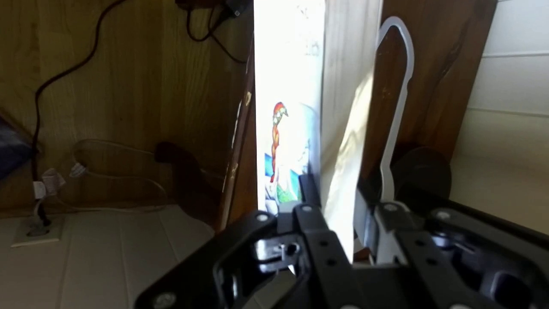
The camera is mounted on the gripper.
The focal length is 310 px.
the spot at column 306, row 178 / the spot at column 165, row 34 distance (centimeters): 70.1
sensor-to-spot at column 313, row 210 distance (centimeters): 12.6
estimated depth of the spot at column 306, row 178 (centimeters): 15.9
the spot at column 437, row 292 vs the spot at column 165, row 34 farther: spot at column 165, row 34
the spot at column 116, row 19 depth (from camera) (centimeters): 68.4
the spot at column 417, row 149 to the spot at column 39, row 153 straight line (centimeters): 73.8
